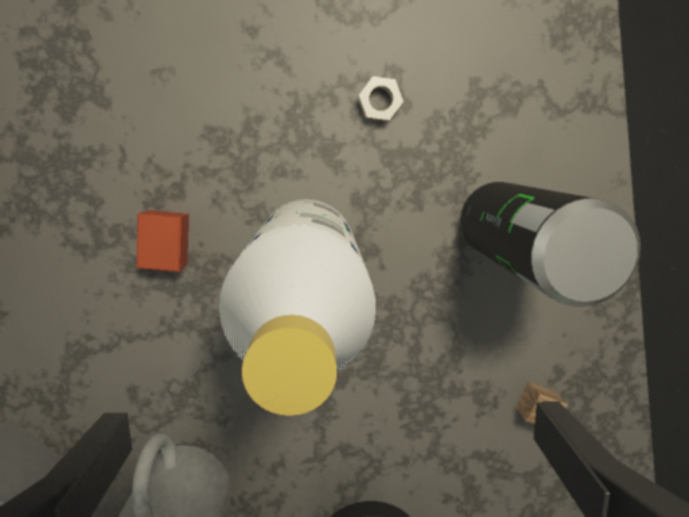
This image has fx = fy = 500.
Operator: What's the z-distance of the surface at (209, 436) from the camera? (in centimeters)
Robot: I'd say 39.4 centimeters.
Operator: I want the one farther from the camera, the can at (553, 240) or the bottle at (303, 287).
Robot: Farther: the can
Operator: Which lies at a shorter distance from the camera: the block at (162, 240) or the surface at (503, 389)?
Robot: The nearer one is the block at (162, 240).
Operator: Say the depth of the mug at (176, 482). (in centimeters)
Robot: It's 35.2 centimeters away.
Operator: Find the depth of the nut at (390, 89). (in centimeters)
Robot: I'd say 33.2 centimeters.
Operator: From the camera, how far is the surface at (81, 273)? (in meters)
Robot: The camera is 0.362 meters from the surface at (81, 273).
